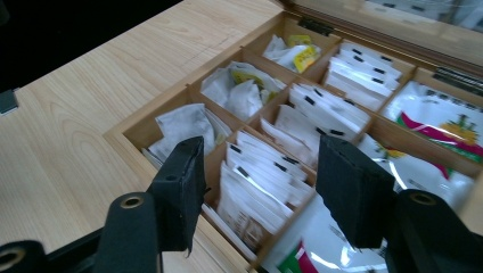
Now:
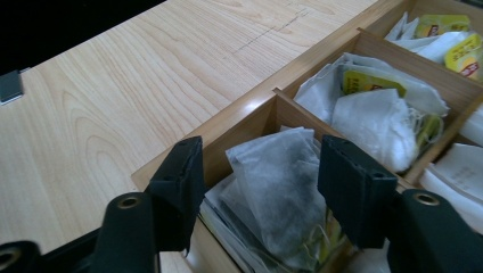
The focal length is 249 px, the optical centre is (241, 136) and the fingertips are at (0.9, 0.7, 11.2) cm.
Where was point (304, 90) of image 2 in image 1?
[207, 84]
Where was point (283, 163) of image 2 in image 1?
[187, 122]
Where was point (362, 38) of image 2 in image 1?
[244, 52]
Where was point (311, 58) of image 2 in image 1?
[210, 65]
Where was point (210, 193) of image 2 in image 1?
[152, 147]
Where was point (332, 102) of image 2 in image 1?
[228, 91]
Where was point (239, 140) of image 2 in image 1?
[164, 112]
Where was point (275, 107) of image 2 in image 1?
[189, 95]
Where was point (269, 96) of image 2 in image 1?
[183, 88]
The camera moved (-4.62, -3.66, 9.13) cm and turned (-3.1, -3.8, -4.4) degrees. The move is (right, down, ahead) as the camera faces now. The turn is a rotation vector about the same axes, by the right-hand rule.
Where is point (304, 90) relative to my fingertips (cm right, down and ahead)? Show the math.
Match in image 1: (207, 84)
Lens distortion: small
Corrected for the turn = (207, 84) rotated by (3.1, 3.8, 4.4) degrees = (228, 68)
Shift in x = 228 - 304 = -76 px
Pixels from centre = 228 - 241 = -13 px
Depth = (focal length * move right - pixels from centre * move ahead) / shift = (249 * (-4.62) - (-13) * 9.13) / (-76) = (-1150.38 - (-118.69)) / (-76) = -1031.69 / (-76) = 13.6 cm
Right of the camera = (x - centre x) * depth / focal length = (304 - 241) * 13.6 / 249 = 3.4 cm
Down from the camera = (y - centre y) * depth / focal length = (90 - 136) * 13.6 / 249 = -2.5 cm
From the fingertips = (right, down, depth) - fingertips = (3.4, -2.5, 13.6) - (0.9, 0.7, 11.2) = (2.5, -3.2, 2.4) cm
If I closed now, would that point be between the fingertips? no
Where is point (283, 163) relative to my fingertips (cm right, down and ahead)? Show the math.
Match in image 1: (187, 122)
Lens distortion: small
Corrected for the turn = (187, 122) rotated by (3.1, 3.8, 4.4) degrees = (206, 105)
Shift in x = 206 - 283 = -77 px
Pixels from centre = 206 - 241 = -35 px
Depth = (focal length * move right - pixels from centre * move ahead) / shift = (249 * (-4.62) - (-35) * 9.13) / (-77) = (-1150.38 - (-319.55)) / (-77) = -830.83 / (-77) = 10.8 cm
Right of the camera = (x - centre x) * depth / focal length = (283 - 241) * 10.8 / 249 = 1.8 cm
Down from the camera = (y - centre y) * depth / focal length = (163 - 136) * 10.8 / 249 = 1.2 cm
From the fingertips = (right, down, depth) - fingertips = (1.8, 1.2, 10.8) - (0.9, 0.7, 11.2) = (0.9, 0.5, -0.4) cm
If I closed now, would that point be between the fingertips? yes
